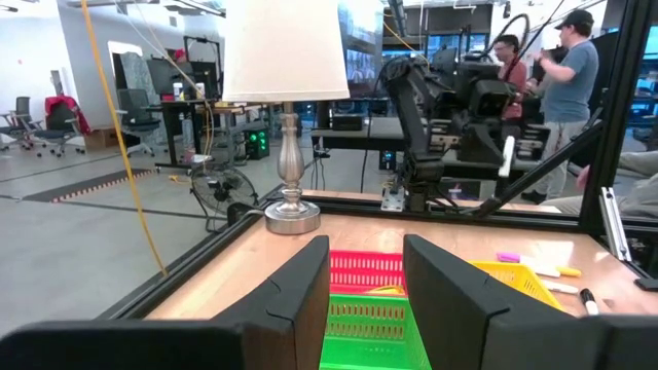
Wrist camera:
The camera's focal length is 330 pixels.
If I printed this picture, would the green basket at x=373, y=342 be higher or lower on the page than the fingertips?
In the picture, the green basket at x=373, y=342 appears lower than the fingertips.

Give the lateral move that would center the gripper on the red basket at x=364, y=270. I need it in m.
Roughly 0.041m right.

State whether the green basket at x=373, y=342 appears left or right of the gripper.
Right, that's it.

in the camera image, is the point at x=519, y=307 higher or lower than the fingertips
The point at x=519, y=307 is lower in the camera image.

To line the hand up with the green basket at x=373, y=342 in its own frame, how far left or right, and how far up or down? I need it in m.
Go 0.041m right and 0.265m down.

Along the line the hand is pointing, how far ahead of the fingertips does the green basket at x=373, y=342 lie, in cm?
About 22.5cm.

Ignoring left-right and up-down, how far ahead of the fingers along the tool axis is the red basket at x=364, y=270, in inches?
Close to 14.2in.

